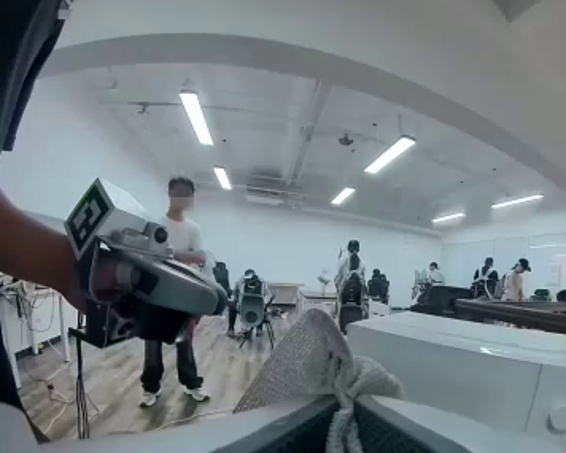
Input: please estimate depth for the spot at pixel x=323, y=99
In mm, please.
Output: It's roughly 3183 mm from the lens.
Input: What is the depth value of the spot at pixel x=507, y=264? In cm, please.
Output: Approximately 384.8 cm.
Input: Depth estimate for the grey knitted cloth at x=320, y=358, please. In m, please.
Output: Around 0.102 m.
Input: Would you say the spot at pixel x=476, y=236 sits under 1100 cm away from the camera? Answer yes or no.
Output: yes
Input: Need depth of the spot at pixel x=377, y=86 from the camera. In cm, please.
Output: Roughly 124.0 cm from the viewpoint.
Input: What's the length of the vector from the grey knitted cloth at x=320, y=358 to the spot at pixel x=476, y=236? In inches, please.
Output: About 258.4 in, straight-line.
